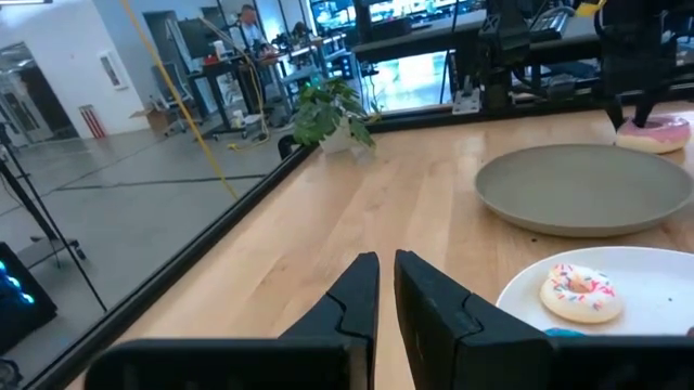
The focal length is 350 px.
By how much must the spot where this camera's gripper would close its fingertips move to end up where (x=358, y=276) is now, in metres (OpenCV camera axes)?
(-0.008, 0.000, -0.025)

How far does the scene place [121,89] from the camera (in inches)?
183.46

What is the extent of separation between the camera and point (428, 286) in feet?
0.26

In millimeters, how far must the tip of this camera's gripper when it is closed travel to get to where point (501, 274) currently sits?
253

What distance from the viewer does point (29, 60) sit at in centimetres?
441.0

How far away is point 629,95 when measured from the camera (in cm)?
47.6

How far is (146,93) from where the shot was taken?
4740 mm

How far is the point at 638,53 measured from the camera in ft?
1.33

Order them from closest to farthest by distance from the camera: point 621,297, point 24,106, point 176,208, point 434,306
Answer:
point 434,306 → point 621,297 → point 176,208 → point 24,106

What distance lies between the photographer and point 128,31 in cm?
448.1

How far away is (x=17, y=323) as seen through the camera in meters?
1.71

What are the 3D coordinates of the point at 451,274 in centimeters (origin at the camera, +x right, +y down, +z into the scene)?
(9.7, 7.3, 33.5)

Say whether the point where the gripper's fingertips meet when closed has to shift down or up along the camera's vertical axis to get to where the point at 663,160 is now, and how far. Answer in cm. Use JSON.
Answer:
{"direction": "up", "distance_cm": 6.1}

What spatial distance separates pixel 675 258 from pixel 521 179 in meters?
0.19

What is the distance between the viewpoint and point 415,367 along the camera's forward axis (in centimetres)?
8.3

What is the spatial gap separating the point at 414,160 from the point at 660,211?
0.33m

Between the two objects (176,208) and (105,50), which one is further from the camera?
(105,50)

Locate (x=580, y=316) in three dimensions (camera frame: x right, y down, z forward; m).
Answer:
(0.164, 0.084, 0.247)

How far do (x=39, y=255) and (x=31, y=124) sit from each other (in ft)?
10.90

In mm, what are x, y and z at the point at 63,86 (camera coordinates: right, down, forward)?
(-3769, -1484, 4570)

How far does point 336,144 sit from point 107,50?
17.146ft

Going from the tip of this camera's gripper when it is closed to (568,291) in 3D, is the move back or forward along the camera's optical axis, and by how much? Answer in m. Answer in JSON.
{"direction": "forward", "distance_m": 0.150}

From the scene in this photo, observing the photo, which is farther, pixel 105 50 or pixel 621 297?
pixel 105 50

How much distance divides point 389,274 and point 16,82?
238.80 inches

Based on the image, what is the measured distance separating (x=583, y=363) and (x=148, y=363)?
1.71 inches

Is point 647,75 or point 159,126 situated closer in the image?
point 647,75

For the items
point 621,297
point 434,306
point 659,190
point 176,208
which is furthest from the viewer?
point 176,208
